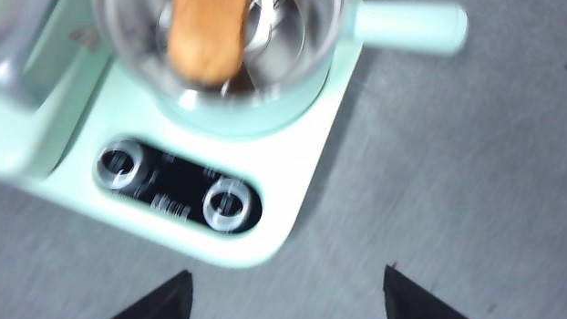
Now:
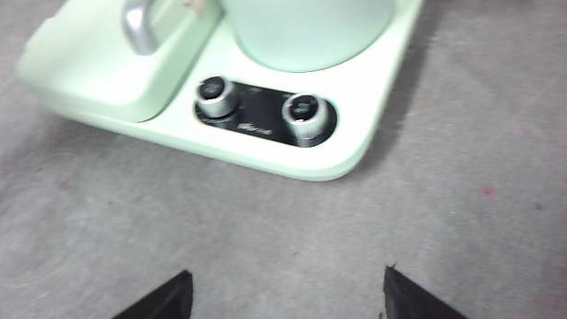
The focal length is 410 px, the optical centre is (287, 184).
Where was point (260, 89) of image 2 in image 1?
[175, 160]
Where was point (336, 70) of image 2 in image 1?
[264, 142]
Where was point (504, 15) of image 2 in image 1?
[439, 64]
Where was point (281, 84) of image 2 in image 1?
[198, 152]
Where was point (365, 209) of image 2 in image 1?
[283, 278]
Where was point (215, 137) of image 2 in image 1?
[125, 212]
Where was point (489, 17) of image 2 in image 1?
[424, 64]
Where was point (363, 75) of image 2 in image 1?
[292, 153]
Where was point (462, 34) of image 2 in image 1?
[395, 81]
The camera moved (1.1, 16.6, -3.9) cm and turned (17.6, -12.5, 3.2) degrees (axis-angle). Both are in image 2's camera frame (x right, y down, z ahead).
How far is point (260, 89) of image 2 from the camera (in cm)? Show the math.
In image 1: (175, 160)
Lens distortion: small
Without the rotation = (175, 160) rotated by (-17.6, 12.5, -3.2) degrees = (268, 291)
Disparity in y = 291 - 89 = 202 px
Pixels from centre = 291 - 184 = 107 px
Depth = (focal length * move down - pixels from centre * move ahead) / disparity = (410 * 16.6 - 107 * (-3.9)) / 202 = (6806 - (-417.3)) / 202 = 7223.3 / 202 = 35.8 cm
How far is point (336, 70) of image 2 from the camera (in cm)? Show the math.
In image 1: (264, 142)
Lens distortion: small
Without the rotation = (264, 142) rotated by (-17.6, 12.5, -3.2) degrees = (356, 269)
Disparity in y = 269 - 70 = 199 px
Pixels from centre = 269 - 184 = 85 px
Depth = (focal length * move down - pixels from centre * move ahead) / disparity = (410 * 16.6 - 85 * (-3.9)) / 199 = (6806 - (-331.5)) / 199 = 7137.5 / 199 = 35.9 cm
